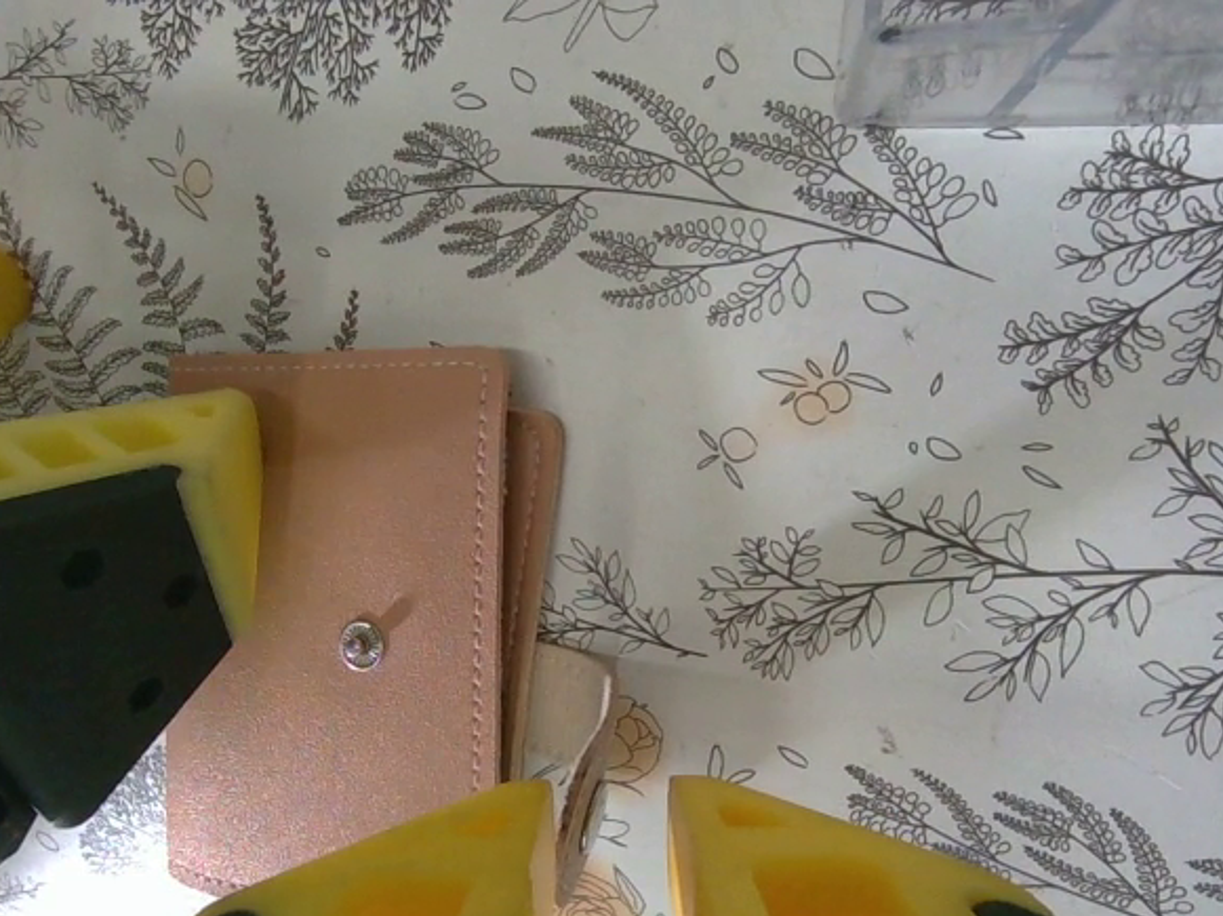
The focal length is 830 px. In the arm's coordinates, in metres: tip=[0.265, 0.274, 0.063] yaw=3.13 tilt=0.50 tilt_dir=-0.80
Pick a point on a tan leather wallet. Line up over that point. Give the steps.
Tan leather wallet: pixel (369, 704)
Where the gripper would land: (713, 688)
Error right in the image ≈ -0.061 m
Error up in the image ≈ -0.005 m
Image right, in the arm's axes = (cos(yaw), sin(yaw)) = (cos(3.13), sin(3.13)) = (-1.000, 0.012)
Image up, in the arm's axes = (-sin(yaw), cos(yaw)) = (-0.012, -1.000)
Move = error right × image right + error up × image up = -0.061 × (-1.000, 0.012) + (-0.005) × (-0.012, -1.000) = (0.061, 0.004) m
Goal = tip + move = (0.265, 0.274) + (0.061, 0.004) = (0.326, 0.278) m
Distance to move = √(0.061² + 0.004²) = 0.061 m
Lined up already (within 0.02 m)? 0.061 ≥ 0.02, so no
